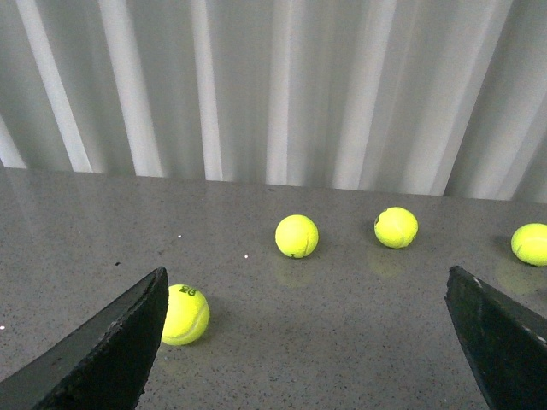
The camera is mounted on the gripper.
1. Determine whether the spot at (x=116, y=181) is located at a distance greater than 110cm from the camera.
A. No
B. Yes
A. No
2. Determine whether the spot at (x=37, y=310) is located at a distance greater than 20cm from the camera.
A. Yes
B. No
A. Yes
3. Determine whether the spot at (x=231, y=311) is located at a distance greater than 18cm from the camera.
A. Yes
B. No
A. Yes
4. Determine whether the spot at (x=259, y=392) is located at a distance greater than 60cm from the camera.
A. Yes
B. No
B. No
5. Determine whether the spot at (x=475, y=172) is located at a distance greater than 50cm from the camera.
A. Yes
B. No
A. Yes
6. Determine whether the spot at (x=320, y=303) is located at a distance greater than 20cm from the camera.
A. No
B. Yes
B. Yes
